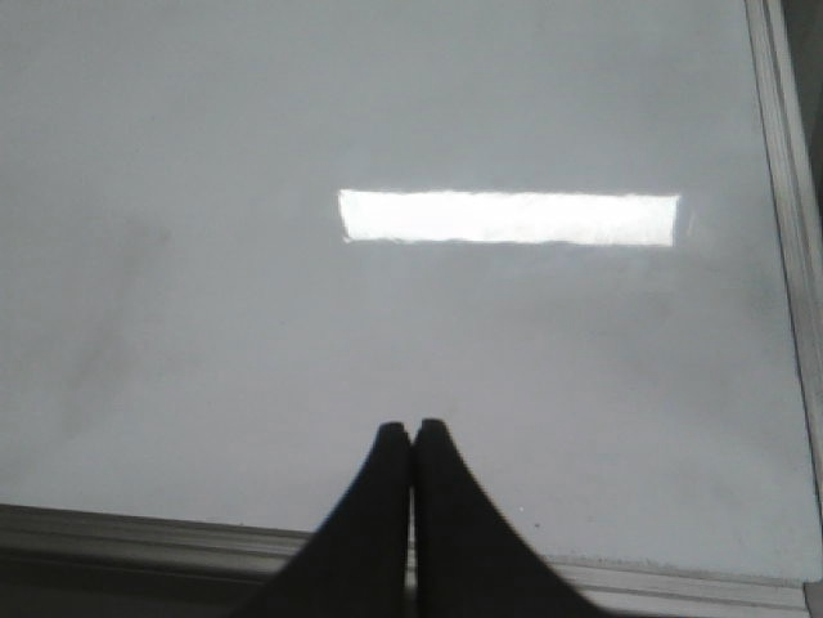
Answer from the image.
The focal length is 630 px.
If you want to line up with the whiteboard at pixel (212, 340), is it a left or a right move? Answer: Left.
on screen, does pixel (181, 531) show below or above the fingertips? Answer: Below.
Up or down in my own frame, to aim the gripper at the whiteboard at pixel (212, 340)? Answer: Down.
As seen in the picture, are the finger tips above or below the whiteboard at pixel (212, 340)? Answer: Below.
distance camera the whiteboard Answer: 305 mm.
